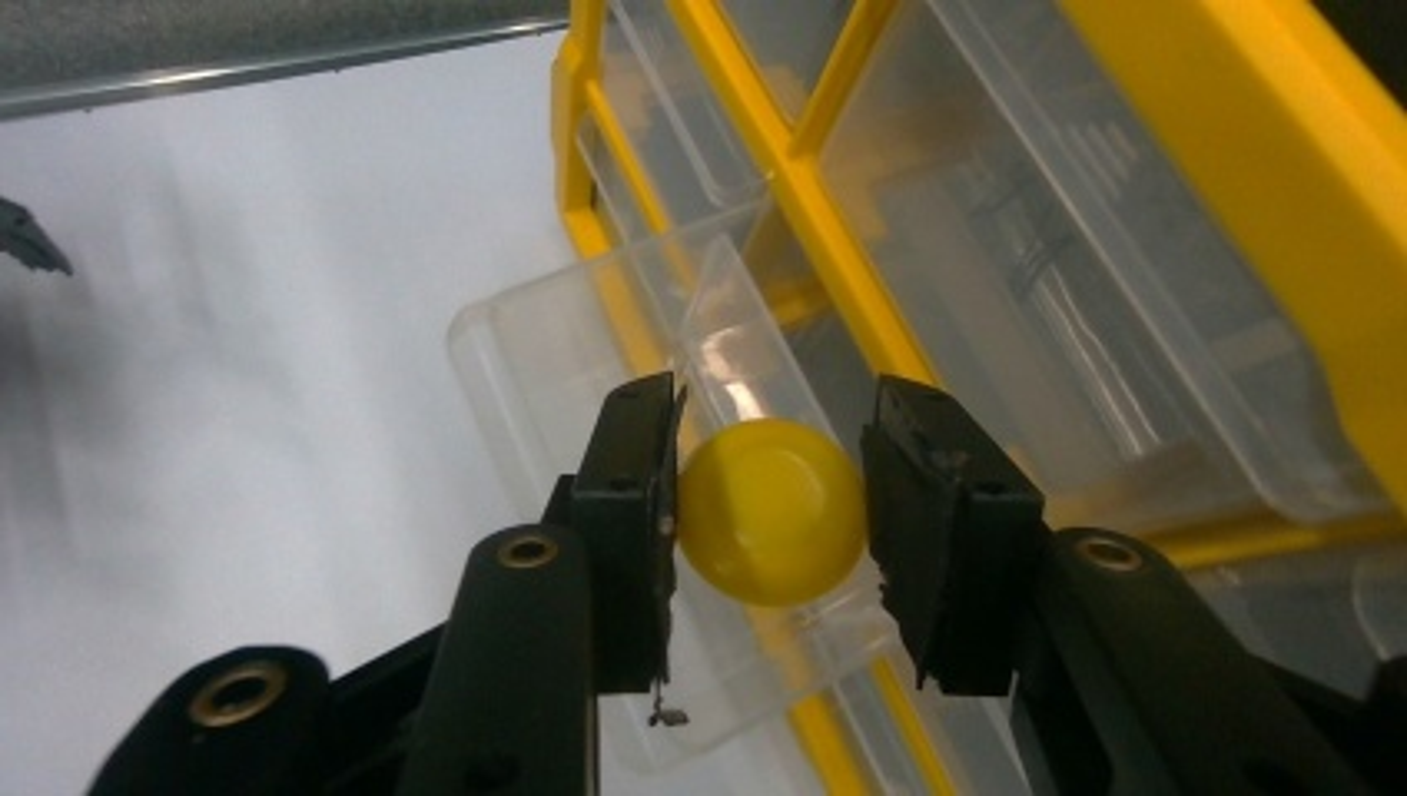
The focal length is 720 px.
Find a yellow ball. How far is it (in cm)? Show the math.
Position in the image: (768, 479)
Endpoints: (771, 419), (771, 605)
Span in the image = 605 - 419 = 186 px
Real span ≈ 2.2 cm
Depth = focal length · real span / span in the image = 720 · 2.2 / 186 = 8.5 cm
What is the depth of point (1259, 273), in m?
0.093
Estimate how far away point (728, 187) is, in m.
0.210
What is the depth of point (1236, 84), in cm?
8.7
